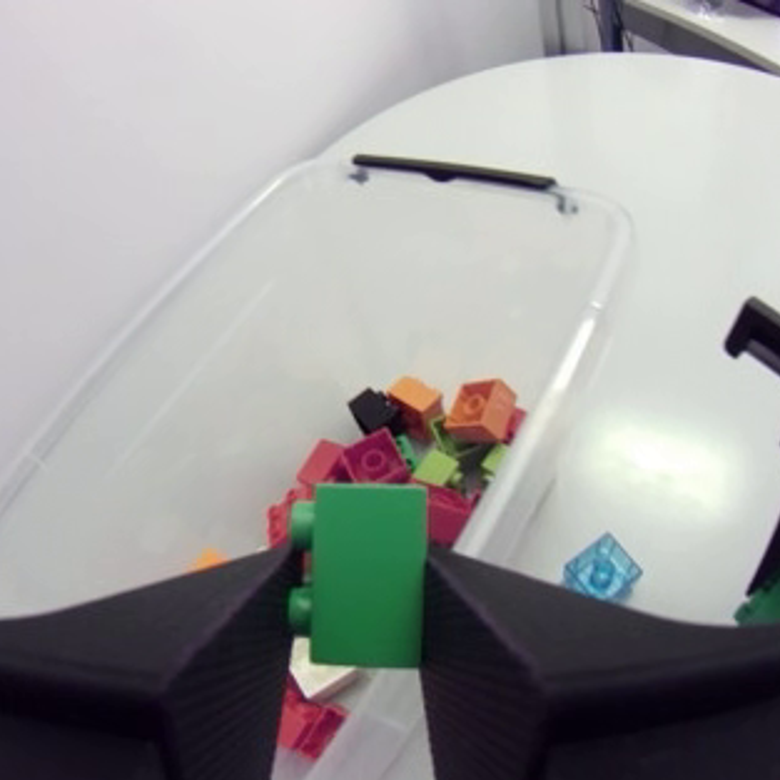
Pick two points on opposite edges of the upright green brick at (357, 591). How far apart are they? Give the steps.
Real span ≈ 3.3 cm
Edges: (355, 666), (360, 484)
Span in pixels = √((360 - 355)² + (666 - 484)²) = 182 px
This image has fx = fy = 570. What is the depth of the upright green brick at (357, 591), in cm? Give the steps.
Distance = focal length × real span / span in pixels = 570 × 3.3 / 182 = 10.3 cm
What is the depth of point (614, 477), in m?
0.321
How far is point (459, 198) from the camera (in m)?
0.246
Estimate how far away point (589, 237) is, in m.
0.221
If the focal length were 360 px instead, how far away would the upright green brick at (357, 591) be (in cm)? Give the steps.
Distance = focal length × real span / span in pixels = 360 × 3.3 / 182 = 6.5 cm
